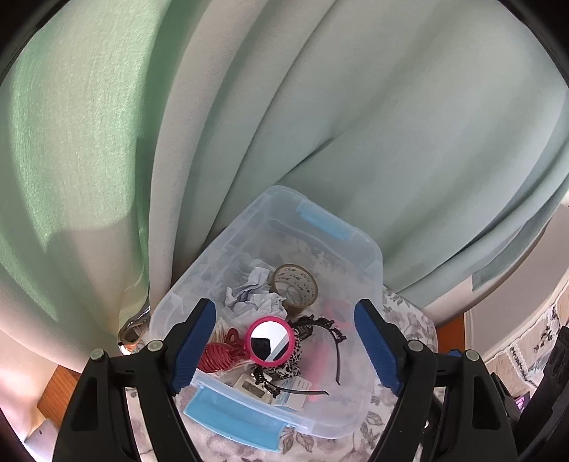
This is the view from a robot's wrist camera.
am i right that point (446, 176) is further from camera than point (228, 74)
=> Yes
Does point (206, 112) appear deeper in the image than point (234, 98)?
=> No
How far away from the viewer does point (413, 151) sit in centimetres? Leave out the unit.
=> 33.7
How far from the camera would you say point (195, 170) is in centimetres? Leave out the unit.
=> 34.3
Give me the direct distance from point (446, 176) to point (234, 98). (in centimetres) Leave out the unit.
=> 41.3
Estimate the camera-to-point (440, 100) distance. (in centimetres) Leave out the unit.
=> 25.1
